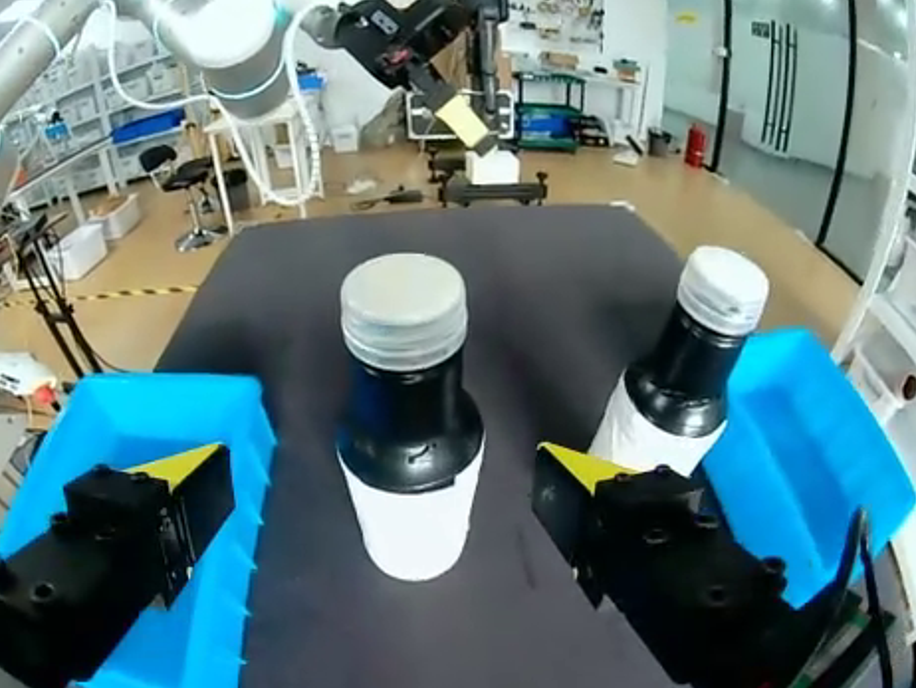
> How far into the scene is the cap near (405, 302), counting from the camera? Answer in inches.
about 4.7 inches
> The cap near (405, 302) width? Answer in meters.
about 0.036 meters
